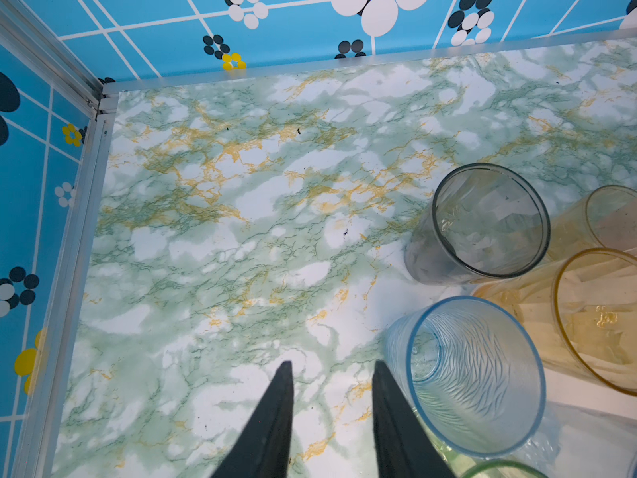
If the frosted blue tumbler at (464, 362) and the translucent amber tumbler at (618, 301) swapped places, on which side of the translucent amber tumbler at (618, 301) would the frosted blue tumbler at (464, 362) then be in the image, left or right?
Right

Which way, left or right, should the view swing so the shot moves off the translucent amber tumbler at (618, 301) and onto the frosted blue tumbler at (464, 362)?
Left

